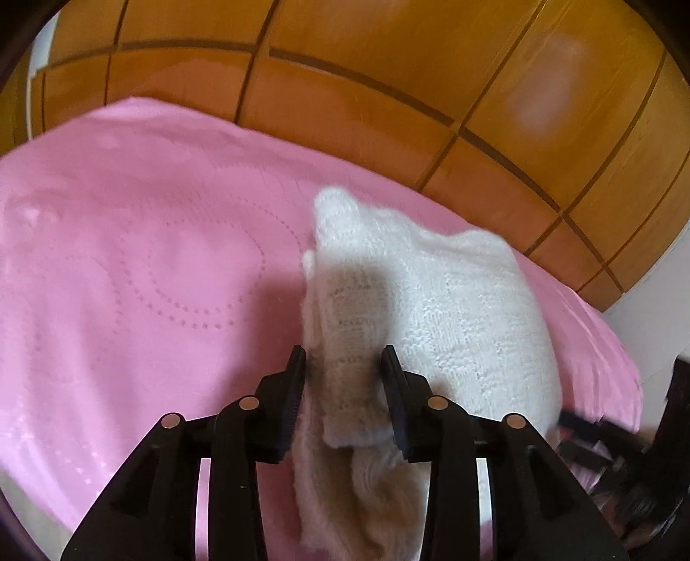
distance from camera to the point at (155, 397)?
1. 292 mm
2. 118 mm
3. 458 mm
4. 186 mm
2.
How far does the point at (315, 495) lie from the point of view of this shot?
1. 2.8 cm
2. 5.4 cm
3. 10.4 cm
3.
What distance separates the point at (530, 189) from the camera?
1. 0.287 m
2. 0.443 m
2.
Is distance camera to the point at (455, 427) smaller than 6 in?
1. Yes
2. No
1.
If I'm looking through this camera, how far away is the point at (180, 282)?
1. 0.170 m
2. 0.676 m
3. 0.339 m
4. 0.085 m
1.
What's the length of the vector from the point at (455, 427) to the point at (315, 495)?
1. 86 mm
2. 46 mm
1.
